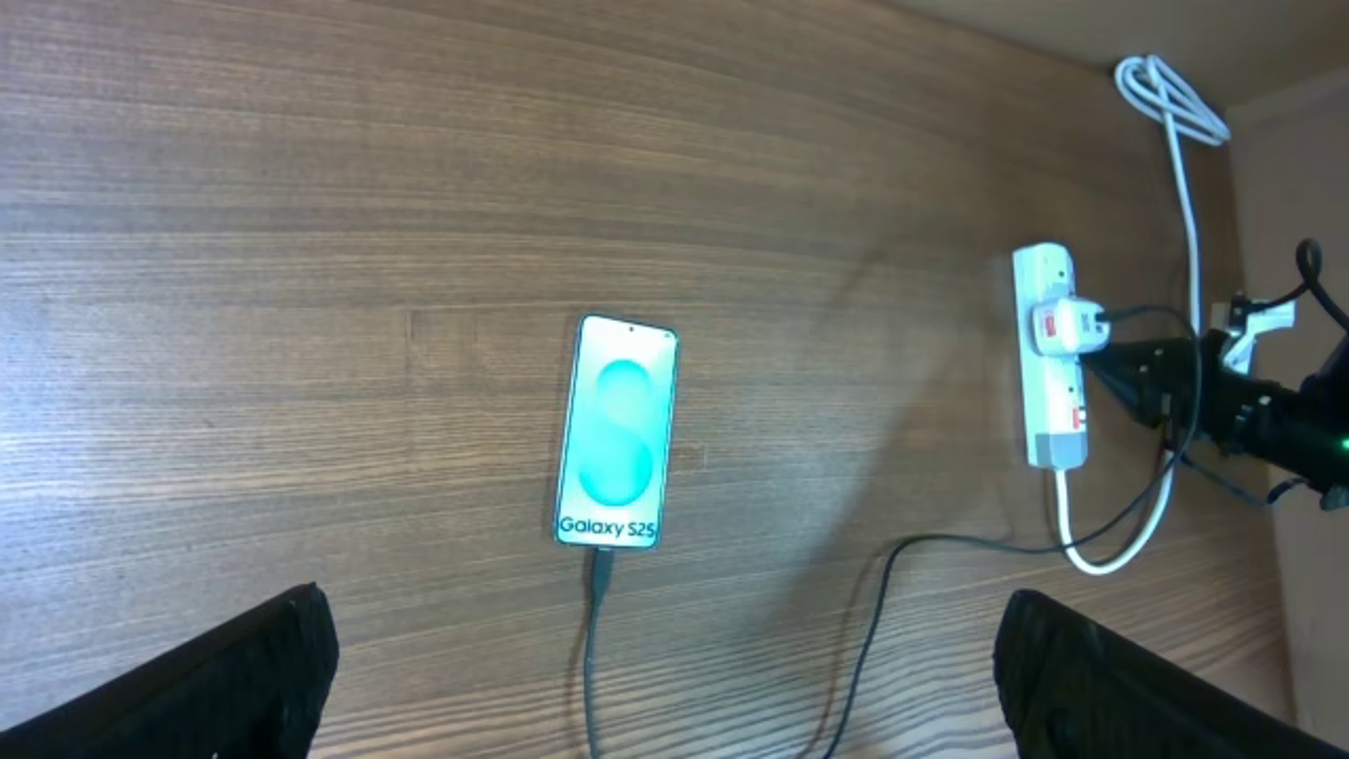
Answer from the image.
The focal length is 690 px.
<question>Edge to edge, how wide is the phone (centimetres)? Roughly is fine. Just the number.</question>
<answer>7</answer>
<question>What is the maximum extent of the phone (centimetres)? Roughly is fine. Just the number.</question>
<answer>15</answer>
